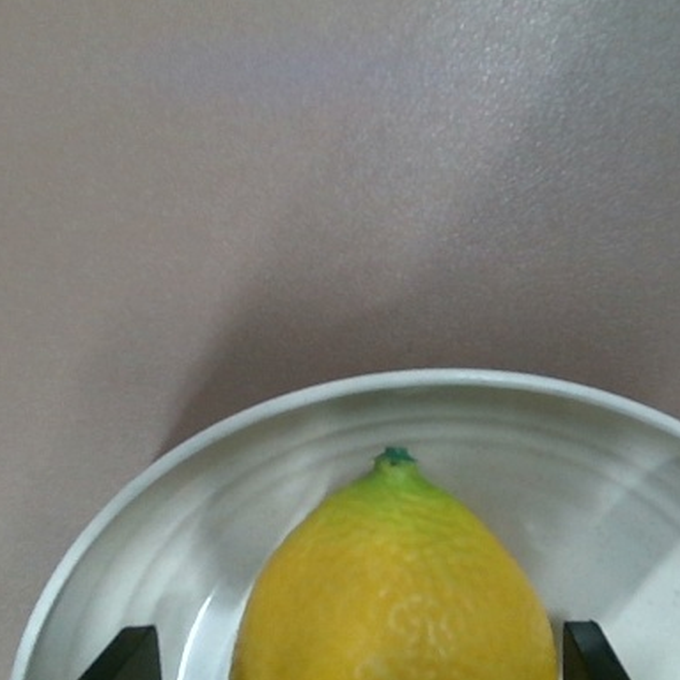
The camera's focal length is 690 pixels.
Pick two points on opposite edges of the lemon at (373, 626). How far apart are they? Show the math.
Actual size: about 5.9 cm
Opposite edges: (241, 626), (549, 626)
Size in the image = 549 - 241 = 308 px
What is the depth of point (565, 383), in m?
0.151
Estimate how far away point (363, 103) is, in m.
0.146
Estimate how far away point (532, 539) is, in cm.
15.3
